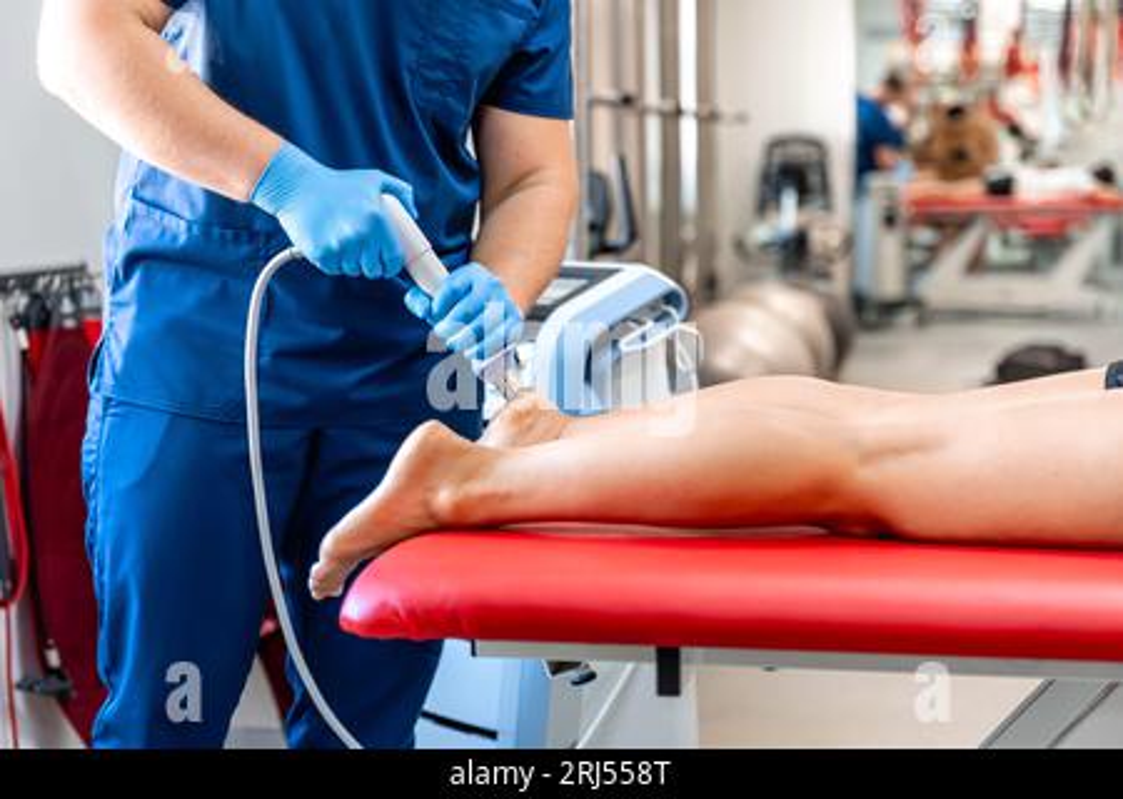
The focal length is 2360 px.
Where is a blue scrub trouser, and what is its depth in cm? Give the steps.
Location: (220, 580)
Endpoints: (116, 400), (333, 745)
Apparent span = sqrt((333 - 116)^2 + (745 - 400)^2) = 408 px
Real span ≈ 46.9 cm
Distance from the camera = focal length * real span / apparent span = 2360 * 46.9 / 408 = 271.3 cm
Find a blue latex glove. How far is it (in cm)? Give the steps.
Location: (335, 213)
Endpoints: (265, 171), (403, 255)
Apparent span = sqrt((403 - 265)^2 + (255 - 171)^2) = 162 px
Real span ≈ 17.1 cm
Distance from the camera = focal length * real span / apparent span = 2360 * 17.1 / 162 = 249.1 cm
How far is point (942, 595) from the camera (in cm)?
219.4
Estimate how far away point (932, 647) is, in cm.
218.4
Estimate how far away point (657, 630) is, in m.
2.206
